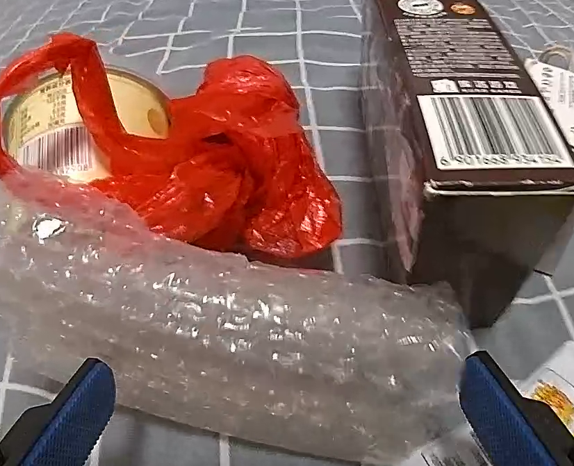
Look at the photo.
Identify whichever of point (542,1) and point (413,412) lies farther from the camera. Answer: point (542,1)
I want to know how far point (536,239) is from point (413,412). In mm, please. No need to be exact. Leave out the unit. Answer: 63
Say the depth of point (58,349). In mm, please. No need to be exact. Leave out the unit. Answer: 113
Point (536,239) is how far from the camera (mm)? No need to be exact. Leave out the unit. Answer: 106
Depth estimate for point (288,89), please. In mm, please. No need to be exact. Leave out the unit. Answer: 193
